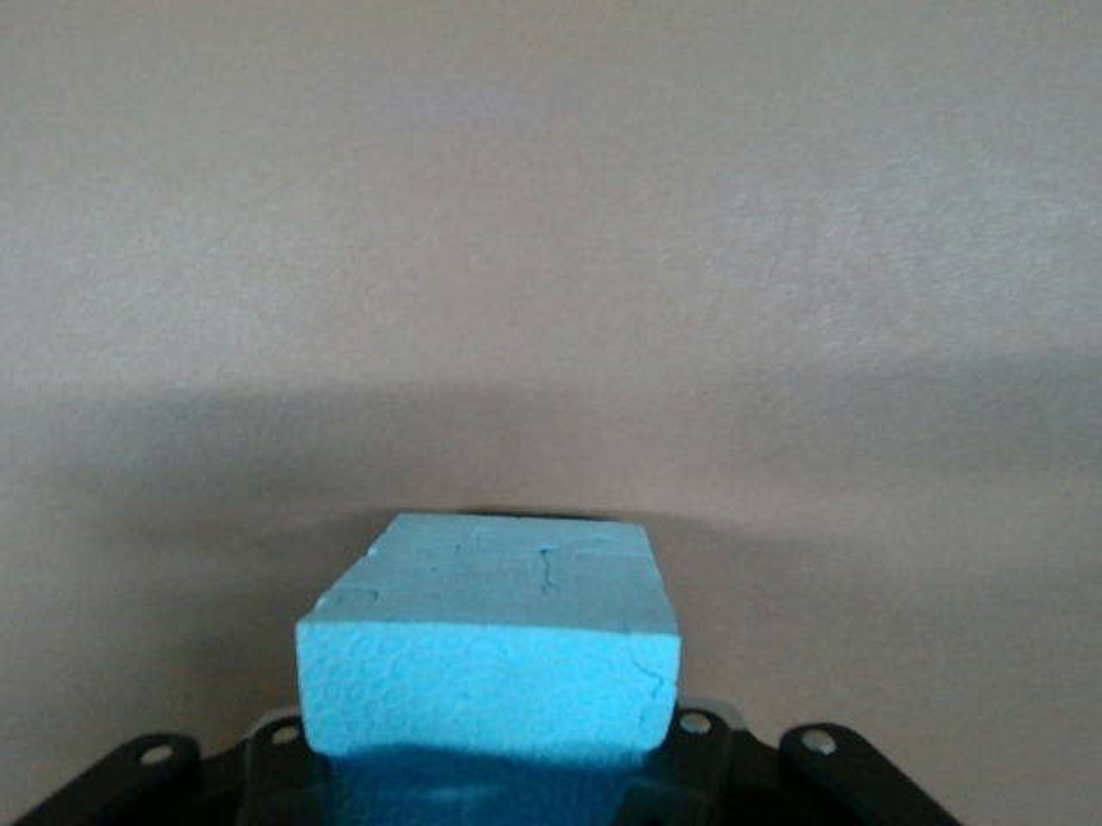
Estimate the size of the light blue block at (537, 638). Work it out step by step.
True span ≈ 5.8 cm
Edge pixels: (296, 633), (679, 642)
Span in the image = sqrt((679 - 296)^2 + (642 - 633)^2) = 383 px
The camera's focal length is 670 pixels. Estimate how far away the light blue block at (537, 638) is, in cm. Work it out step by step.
Distance from the camera = focal length * true span / span in the image = 670 * 5.8 / 383 = 10.1 cm
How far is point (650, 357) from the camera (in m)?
0.174
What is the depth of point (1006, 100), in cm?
16.3
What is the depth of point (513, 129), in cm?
17.0
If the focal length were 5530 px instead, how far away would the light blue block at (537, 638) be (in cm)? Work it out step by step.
Distance from the camera = focal length * true span / span in the image = 5530 * 5.8 / 383 = 83.7 cm
